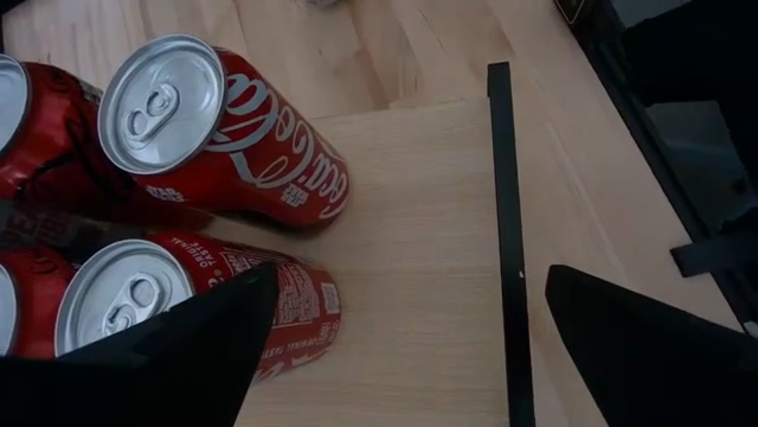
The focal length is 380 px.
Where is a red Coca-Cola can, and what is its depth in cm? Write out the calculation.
Location: (206, 135)
Edge pixels: (179, 202), (273, 88)
Span in the image = sqrt((273 - 179)^2 + (202 - 88)^2) = 148 px
Actual span: about 5.4 cm
Distance from the camera = focal length * actual span / span in the image = 380 * 5.4 / 148 = 13.9 cm
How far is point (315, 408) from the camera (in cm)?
22.1
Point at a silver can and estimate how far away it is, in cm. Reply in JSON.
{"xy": [130, 282], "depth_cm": 12.0}
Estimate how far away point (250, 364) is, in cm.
9.0
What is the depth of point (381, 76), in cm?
42.1
